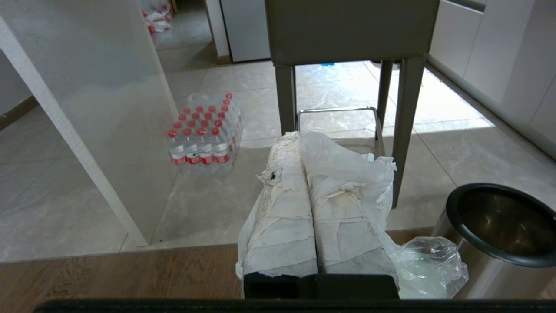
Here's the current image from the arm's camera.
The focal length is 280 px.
Compared with the point at x=54, y=171, is the point at x=171, y=58 closer to the camera? Return a boolean.
Answer:
false
checking depth order, the point at x=294, y=61 or the point at x=18, y=111 nearer the camera? Reply in plain English.
Answer:
I'd say the point at x=294, y=61.
The point at x=315, y=67 — depth? A rough figure will do. Reply in plain English.
Answer:
The camera is 214 centimeters from the point at x=315, y=67.
Would you say the point at x=366, y=112 is behind the point at x=478, y=267, depth-wise, from the camera's view? Return a boolean.
Answer:
true
how far away is the point at x=315, y=67 from the point at x=18, y=111
A rough figure will do. Reply in plain English.
Answer:
That's roughly 211 centimeters.
